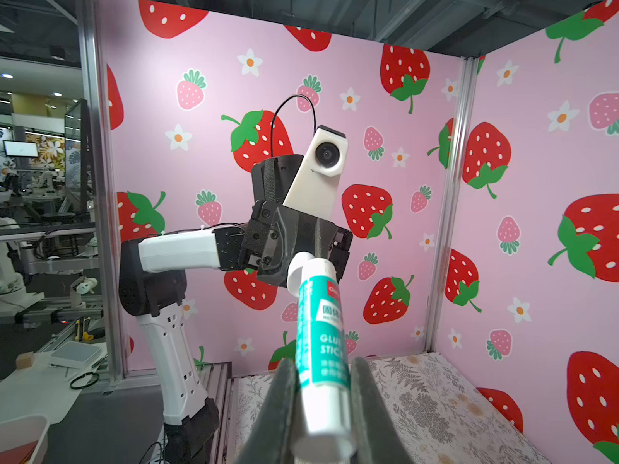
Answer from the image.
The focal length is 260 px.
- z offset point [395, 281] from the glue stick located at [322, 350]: 31.9 inches
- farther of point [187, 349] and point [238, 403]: Point [238, 403]
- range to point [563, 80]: 21.6 inches
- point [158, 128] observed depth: 26.4 inches
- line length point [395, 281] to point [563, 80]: 25.6 inches
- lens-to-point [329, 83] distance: 28.5 inches
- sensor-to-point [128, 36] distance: 24.4 inches
